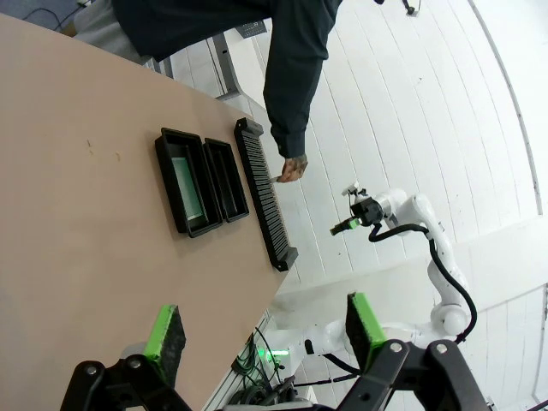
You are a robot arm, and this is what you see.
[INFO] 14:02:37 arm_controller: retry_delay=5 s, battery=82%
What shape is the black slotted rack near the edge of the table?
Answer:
It is a long, narrow rectangle.
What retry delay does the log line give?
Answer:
5 s
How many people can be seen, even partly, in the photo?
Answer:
There is one person partly in view.
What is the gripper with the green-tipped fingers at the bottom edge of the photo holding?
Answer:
Nothing
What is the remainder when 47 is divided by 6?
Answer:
5
Checking: how far is the table at pixel (78, 215) from my camera right now?
Answer:
12.1 inches
